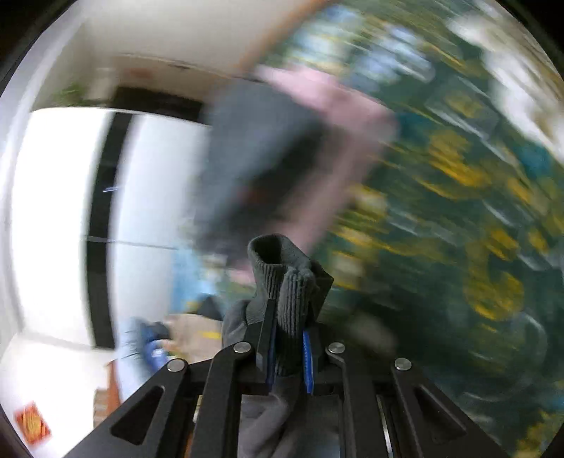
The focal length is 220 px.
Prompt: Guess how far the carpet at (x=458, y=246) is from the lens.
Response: About 11.7 cm from the camera.

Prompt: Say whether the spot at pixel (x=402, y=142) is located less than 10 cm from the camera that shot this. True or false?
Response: false

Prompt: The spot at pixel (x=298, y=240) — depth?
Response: Somewhere near 25.6 cm.

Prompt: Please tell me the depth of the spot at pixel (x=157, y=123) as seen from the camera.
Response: The spot at pixel (x=157, y=123) sits about 129.8 cm away.

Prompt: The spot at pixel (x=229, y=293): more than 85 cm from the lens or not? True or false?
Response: false

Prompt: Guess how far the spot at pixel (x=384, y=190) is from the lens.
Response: Close to 17.4 cm.

